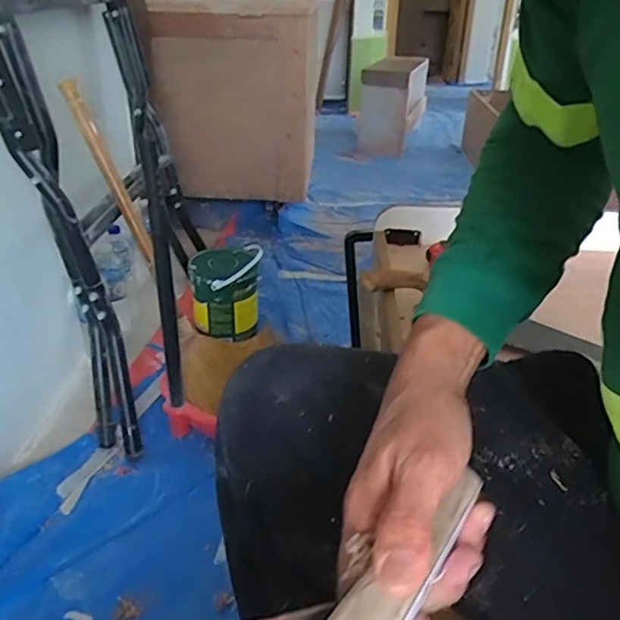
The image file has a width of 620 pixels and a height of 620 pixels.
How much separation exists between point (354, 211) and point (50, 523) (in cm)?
166.1

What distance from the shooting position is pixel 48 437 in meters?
1.16

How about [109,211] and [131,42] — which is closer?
[109,211]

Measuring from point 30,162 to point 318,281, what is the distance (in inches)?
37.62

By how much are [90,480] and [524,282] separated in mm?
911

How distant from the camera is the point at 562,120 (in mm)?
384

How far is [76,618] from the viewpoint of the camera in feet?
2.71

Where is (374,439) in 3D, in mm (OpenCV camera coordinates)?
(37, 75, 334)

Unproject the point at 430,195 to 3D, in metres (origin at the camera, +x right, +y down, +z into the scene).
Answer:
(0.514, -0.488, 2.468)

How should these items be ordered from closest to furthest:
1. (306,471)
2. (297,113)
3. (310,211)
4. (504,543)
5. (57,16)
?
1. (504,543)
2. (306,471)
3. (57,16)
4. (297,113)
5. (310,211)

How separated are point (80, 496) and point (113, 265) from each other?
23.84 inches

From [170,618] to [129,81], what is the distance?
1163 mm

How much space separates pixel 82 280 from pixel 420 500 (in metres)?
0.92

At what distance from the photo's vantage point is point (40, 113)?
3.022ft

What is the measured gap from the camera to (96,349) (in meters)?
1.12

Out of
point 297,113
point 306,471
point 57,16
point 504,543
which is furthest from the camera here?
point 297,113

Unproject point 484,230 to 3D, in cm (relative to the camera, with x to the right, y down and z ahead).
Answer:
(12.1, -5.5, 40.0)

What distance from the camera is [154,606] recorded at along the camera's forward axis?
0.84 metres

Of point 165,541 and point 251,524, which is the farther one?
point 165,541

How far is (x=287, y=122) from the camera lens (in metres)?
1.89

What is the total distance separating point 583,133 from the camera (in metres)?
0.40

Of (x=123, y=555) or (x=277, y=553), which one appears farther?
(x=123, y=555)

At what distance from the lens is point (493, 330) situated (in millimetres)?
390
